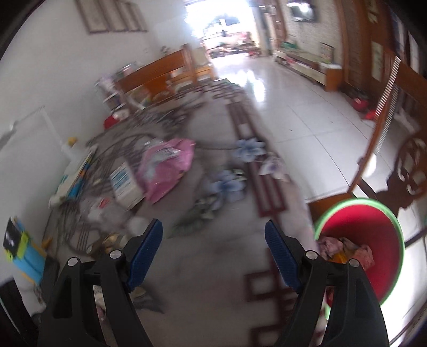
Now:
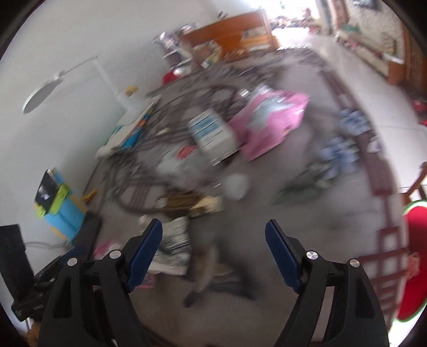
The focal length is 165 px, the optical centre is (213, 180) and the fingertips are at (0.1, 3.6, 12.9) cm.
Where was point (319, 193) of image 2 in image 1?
[205, 223]
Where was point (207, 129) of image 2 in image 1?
[120, 182]
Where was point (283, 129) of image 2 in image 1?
[175, 174]
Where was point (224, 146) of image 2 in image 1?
[132, 195]
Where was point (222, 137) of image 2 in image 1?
[130, 188]
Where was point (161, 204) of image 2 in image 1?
[89, 249]
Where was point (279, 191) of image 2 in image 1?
[172, 226]
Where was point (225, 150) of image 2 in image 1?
[133, 198]
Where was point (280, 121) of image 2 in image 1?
[169, 168]
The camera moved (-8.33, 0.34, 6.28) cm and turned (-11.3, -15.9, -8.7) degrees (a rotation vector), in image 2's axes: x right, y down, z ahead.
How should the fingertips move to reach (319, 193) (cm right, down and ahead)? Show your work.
Match in image 1: (205, 223)
Lens distortion: too large to triangulate
Estimated depth ≈ 17.0 cm
Right of the camera ≈ 12.9 cm
Down from the camera ≈ 1.6 cm
Offset = (right, down, depth) - fingertips = (12.9, 1.6, 17.0) - (0.1, 3.6, 12.9) = (12.8, -2.0, 4.1) cm
Would the fingertips close on that exact spot? no
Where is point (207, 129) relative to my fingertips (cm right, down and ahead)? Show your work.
Match in image 1: (120, 182)
Lens distortion: too large to triangulate
Estimated depth ≈ 26.6 cm
Right of the camera ≈ -1.0 cm
Down from the camera ≈ -8.4 cm
Offset = (right, down, depth) - fingertips = (-1.0, -8.4, 26.6) - (0.1, 3.6, 12.9) = (-1.1, -12.0, 13.7) cm
Would the fingertips close on that exact spot? no
